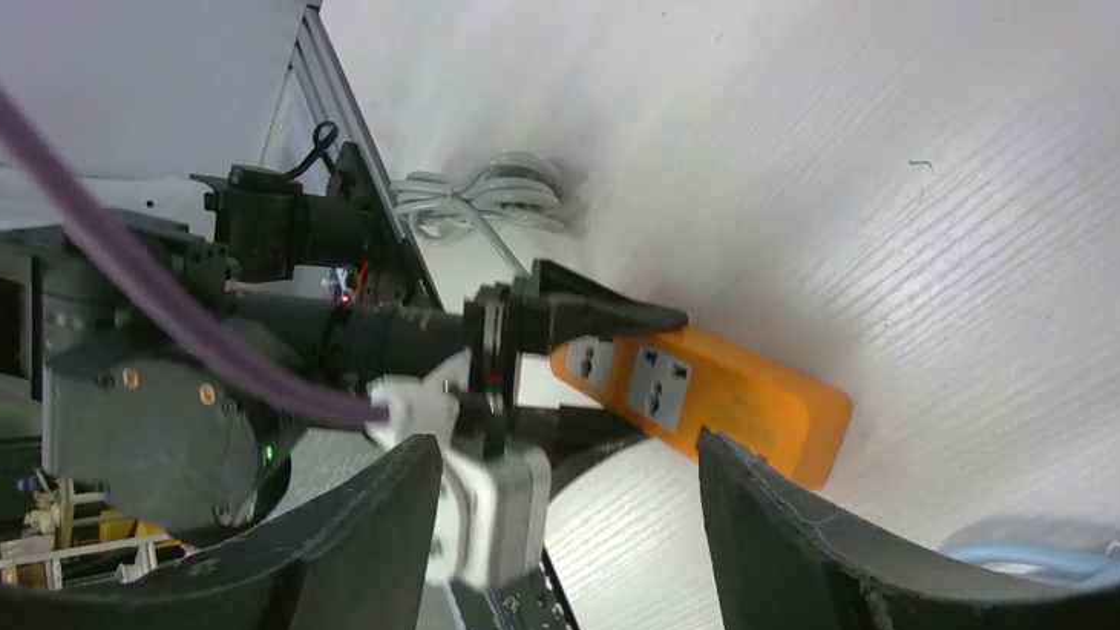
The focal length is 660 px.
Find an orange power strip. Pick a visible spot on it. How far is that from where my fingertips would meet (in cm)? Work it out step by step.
Where the fingertips would meet: at (565, 445), depth ≈ 15.0 cm
Orange power strip: at (682, 382), depth ≈ 30.5 cm
Ahead = object depth - fingertip depth = 30.5 - 15.0 = 15.5 cm
Right of the fingertips ≈ 5.2 cm
Down from the fingertips ≈ -1.1 cm
Total distance = √(ahead² + right² + down²) = √(15.5² + 5.2² + (-1.1)²) = 16.4 cm
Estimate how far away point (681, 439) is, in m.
0.306
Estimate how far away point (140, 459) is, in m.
0.197
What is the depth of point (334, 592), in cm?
8.5
